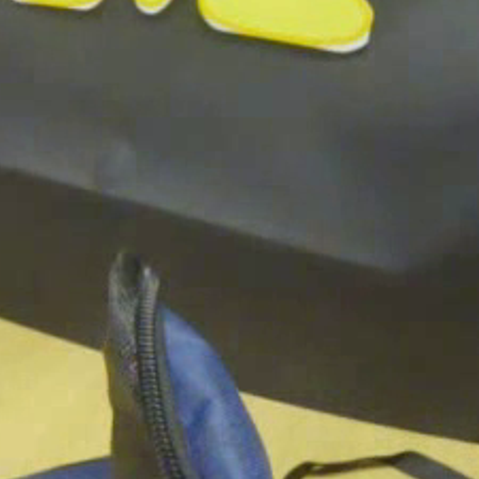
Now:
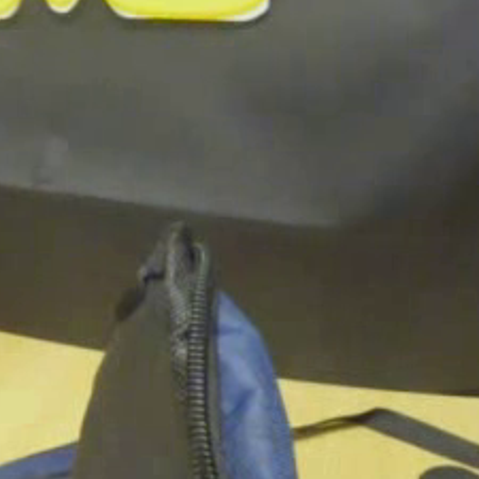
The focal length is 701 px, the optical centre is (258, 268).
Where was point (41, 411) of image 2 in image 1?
[69, 419]
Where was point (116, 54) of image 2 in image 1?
[200, 65]
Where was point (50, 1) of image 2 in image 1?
out of view
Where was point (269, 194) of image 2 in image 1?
[338, 229]
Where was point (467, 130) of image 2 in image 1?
out of view
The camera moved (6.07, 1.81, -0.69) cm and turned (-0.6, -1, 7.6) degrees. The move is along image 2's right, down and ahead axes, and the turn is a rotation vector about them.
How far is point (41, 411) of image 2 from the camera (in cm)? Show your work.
In image 1: (69, 419)
Lens distortion: too large to triangulate
Depth by eye ≈ 58.2 cm
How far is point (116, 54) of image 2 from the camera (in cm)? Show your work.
In image 1: (200, 65)
Lens distortion: too large to triangulate
Depth by eye ≈ 56.9 cm
